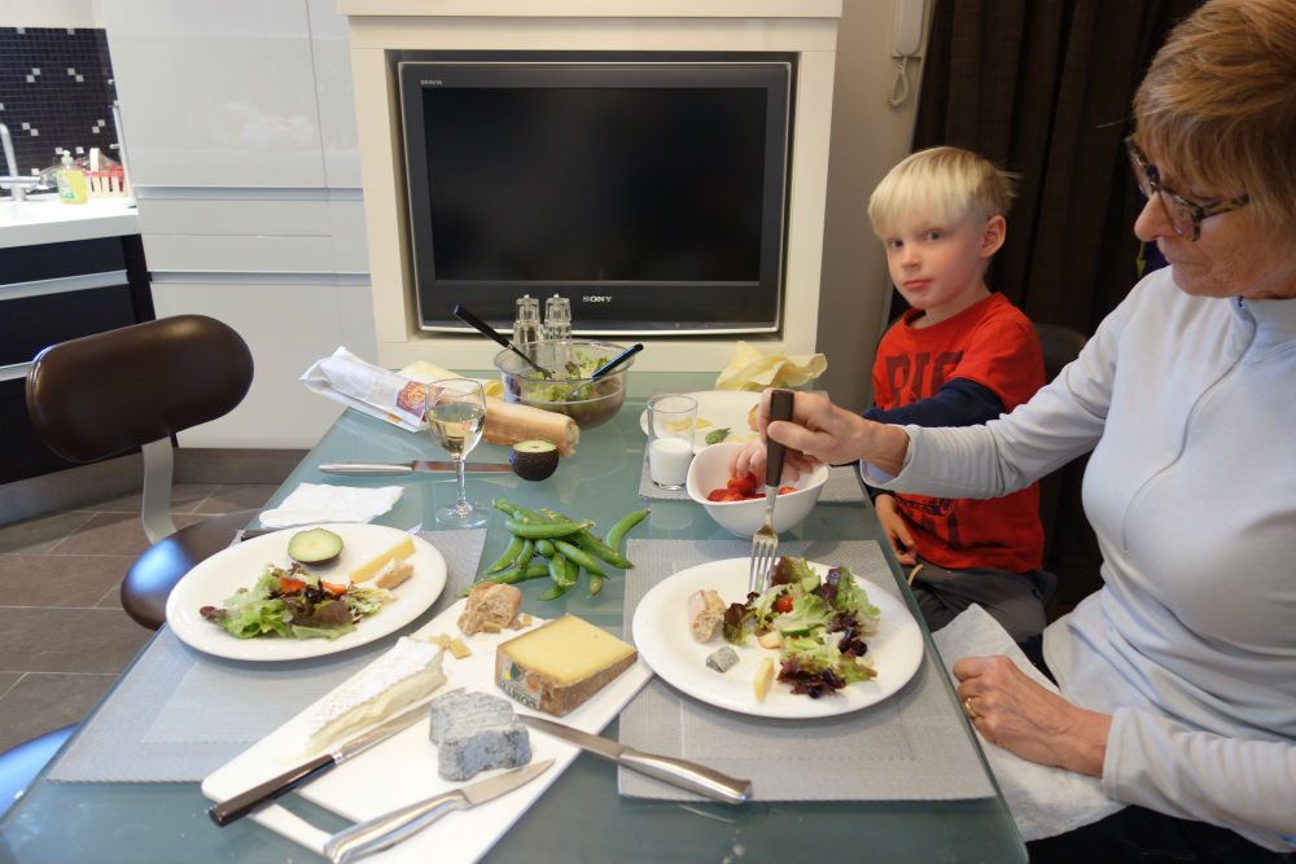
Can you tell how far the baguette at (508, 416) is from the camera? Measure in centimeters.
178.1
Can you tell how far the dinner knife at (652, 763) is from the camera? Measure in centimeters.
110.7
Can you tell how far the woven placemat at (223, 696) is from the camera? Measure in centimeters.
120.4
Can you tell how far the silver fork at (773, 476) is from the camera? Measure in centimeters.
143.7
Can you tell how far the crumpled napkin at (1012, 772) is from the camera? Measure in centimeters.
127.9
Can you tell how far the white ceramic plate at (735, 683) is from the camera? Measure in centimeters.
121.1
